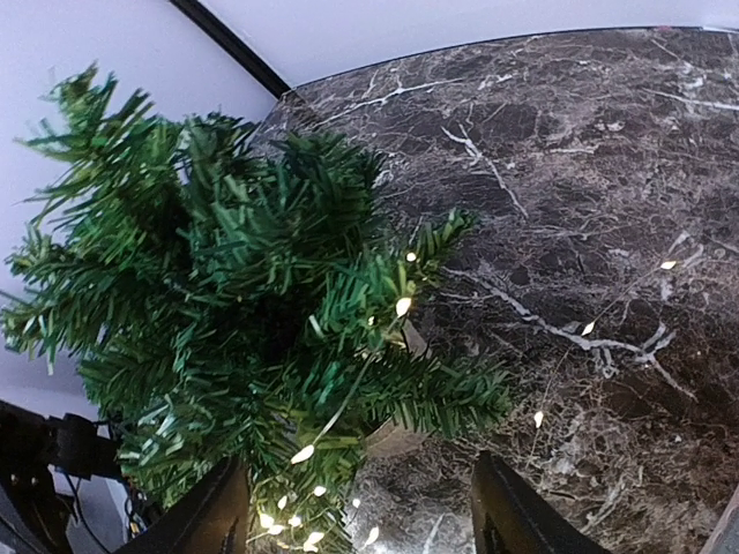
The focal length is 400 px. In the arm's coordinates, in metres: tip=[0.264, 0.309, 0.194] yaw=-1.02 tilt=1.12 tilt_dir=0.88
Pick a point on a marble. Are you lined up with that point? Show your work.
Marble: pixel (589, 144)
Going straight down, the gripper lands at: (517, 485)
Offset right in the picture ≈ 0.126 m
Offset up in the picture ≈ 0.256 m
Picture right, in the arm's axes = (cos(yaw), sin(yaw)) = (cos(-1.02), sin(-1.02)) = (0.523, -0.852)
Picture up, in the arm's axes = (-sin(yaw), cos(yaw)) = (0.852, 0.523)
Move = offset right × picture right + offset up × picture up = 0.126 × (0.523, -0.852) + 0.256 × (0.852, 0.523) = (0.284, 0.027) m
New position = tip + move = (0.264, 0.309) + (0.284, 0.027) = (0.548, 0.336) m
Distance to move = √(0.284² + 0.027²) = 0.285 m
Lined up (within 0.02 m)? 0.285 ≥ 0.02, so no
